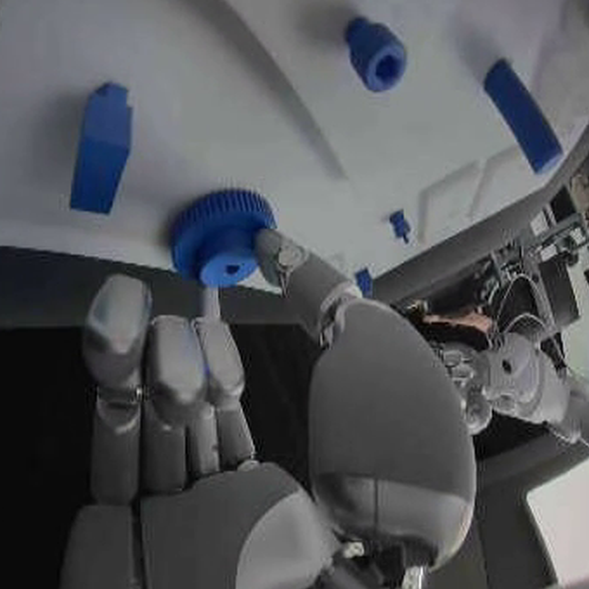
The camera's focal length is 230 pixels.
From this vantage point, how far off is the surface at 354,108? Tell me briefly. The camera sees the surface at 354,108 at a depth of 3.1 in.
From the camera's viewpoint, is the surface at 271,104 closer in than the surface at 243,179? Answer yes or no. yes
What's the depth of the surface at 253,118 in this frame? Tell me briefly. Seen from the camera, the surface at 253,118 lies at a depth of 3.2 in.
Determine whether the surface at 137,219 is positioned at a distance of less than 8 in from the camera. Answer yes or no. yes
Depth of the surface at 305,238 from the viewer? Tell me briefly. The camera is separated from the surface at 305,238 by 7.0 in.
